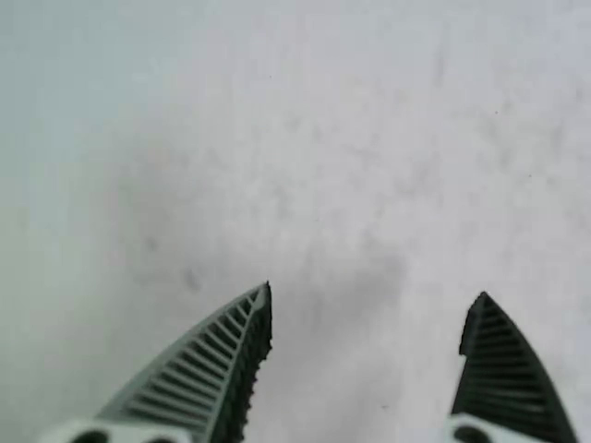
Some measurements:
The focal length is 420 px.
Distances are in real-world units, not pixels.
The estimated distance from point (x=258, y=429) to point (x=440, y=148) is 0.133 m.
In this image, the depth of point (x=78, y=73) is roughly 0.228 m.
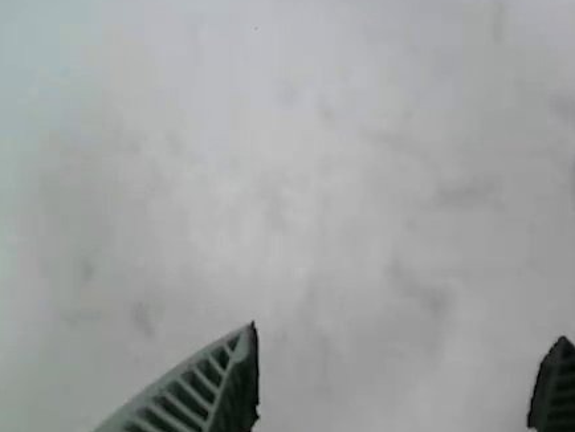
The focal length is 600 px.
The estimated distance from point (x=5, y=301) to point (x=390, y=188) is 0.128 m.
In this image, the depth of point (x=5, y=301) is roughly 0.195 m.
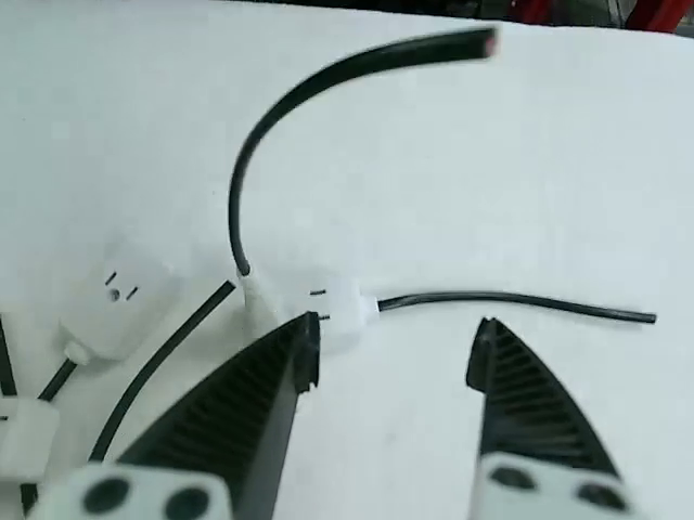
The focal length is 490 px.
The estimated distance from point (x=88, y=310) to point (x=596, y=57) is 0.299 m.
In this image, the depth of point (x=596, y=57) is roughly 0.285 m.
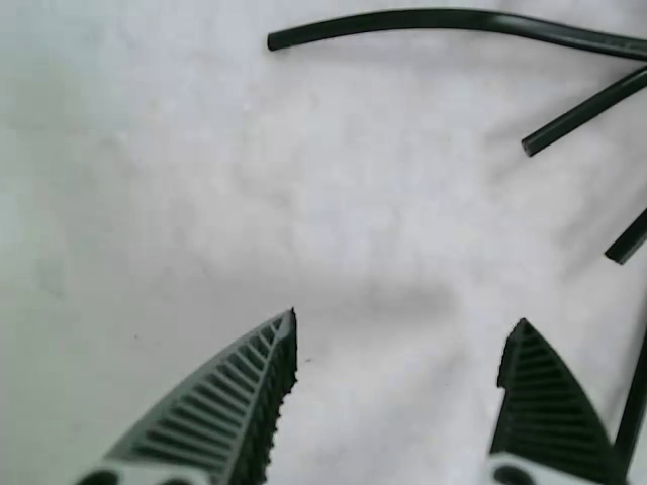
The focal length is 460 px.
The estimated distance from point (x=217, y=395) to point (x=564, y=394) is 0.069 m.
In this image, the depth of point (x=436, y=122) is roughly 0.124 m.
